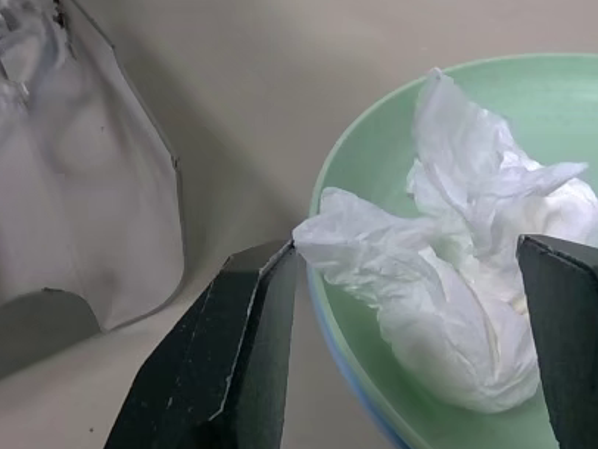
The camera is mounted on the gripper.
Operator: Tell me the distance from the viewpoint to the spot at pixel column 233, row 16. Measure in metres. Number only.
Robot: 0.297
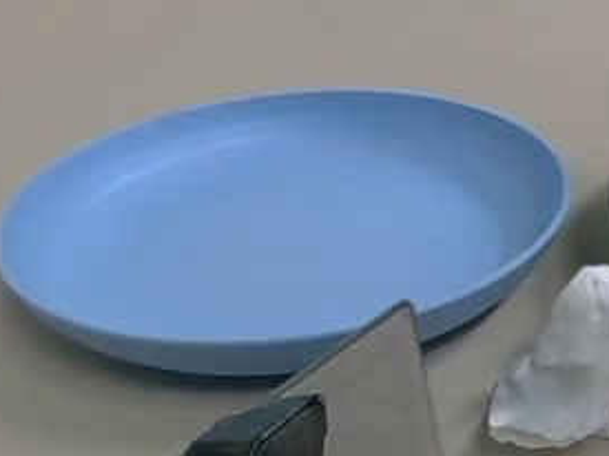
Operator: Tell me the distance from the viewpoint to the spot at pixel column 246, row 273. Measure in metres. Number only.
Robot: 0.300
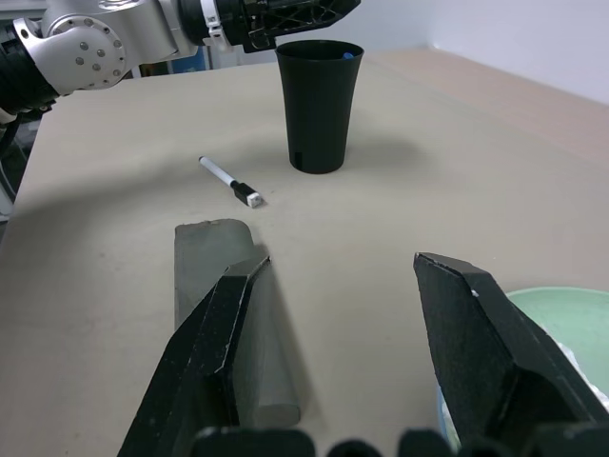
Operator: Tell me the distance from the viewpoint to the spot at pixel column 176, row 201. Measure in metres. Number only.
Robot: 0.348
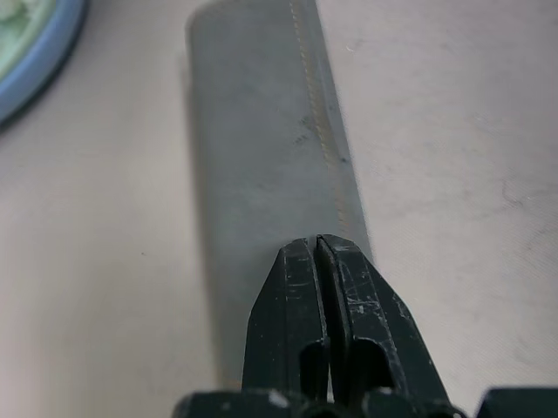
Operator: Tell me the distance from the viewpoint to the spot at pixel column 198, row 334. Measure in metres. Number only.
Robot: 0.141
